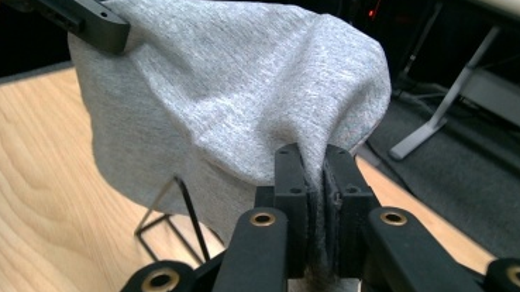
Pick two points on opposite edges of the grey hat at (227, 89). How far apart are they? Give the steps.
True size ≈ 13.1 cm
Opposite edges: (217, 234), (234, 3)
Size in pixels = √((234 − 217)² + (234 − 3)²) = 232 px
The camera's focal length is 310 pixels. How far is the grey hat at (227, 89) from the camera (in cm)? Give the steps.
Distance = focal length × true size ÷ size in pixels = 310 × 13.1 ÷ 232 = 17.5 cm
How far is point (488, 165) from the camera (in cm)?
148.8
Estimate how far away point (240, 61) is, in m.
0.17
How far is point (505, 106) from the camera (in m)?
1.33
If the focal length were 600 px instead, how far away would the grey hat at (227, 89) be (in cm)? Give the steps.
Distance = focal length × true size ÷ size in pixels = 600 × 13.1 ÷ 232 = 33.9 cm
